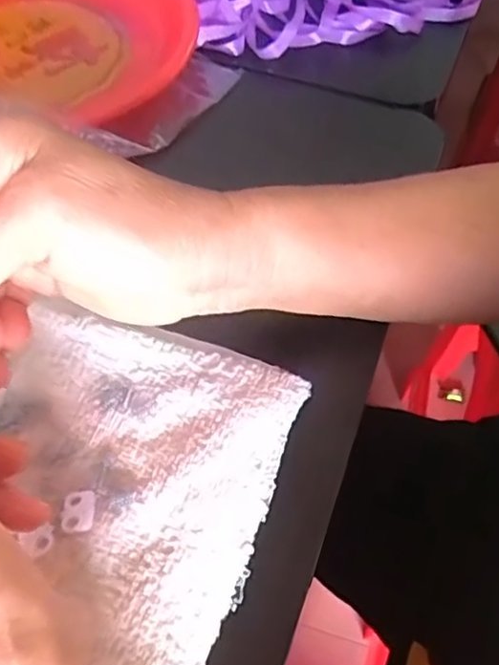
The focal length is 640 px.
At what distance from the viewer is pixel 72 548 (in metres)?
0.27

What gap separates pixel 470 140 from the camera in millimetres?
1450

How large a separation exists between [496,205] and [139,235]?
0.18 m

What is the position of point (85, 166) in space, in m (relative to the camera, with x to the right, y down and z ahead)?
(-0.054, -0.057, 0.227)

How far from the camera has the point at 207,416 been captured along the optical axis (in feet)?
0.96

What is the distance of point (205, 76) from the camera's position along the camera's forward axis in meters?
0.46

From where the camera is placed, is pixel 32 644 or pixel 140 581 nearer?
pixel 32 644

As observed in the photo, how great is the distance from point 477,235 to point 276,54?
23.7 centimetres

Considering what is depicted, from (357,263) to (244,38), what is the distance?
0.27m

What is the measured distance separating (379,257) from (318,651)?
814mm

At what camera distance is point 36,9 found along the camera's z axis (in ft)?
1.61

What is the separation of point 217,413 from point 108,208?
0.348ft

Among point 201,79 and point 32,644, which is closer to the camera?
point 32,644

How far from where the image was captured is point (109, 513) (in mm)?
271

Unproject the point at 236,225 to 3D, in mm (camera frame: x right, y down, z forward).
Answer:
(-4, -42, 254)

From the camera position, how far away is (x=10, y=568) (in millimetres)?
192

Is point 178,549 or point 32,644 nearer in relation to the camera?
point 32,644

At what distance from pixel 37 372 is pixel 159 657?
0.465 feet

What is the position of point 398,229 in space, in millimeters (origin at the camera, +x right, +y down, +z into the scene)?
(69, -47, 285)

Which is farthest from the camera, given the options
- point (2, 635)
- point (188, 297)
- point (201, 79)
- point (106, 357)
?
point (201, 79)

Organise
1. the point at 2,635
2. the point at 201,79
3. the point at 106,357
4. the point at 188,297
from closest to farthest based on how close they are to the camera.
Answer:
1. the point at 2,635
2. the point at 188,297
3. the point at 106,357
4. the point at 201,79

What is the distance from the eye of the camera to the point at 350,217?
27.9 cm

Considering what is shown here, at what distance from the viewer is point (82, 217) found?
0.22m
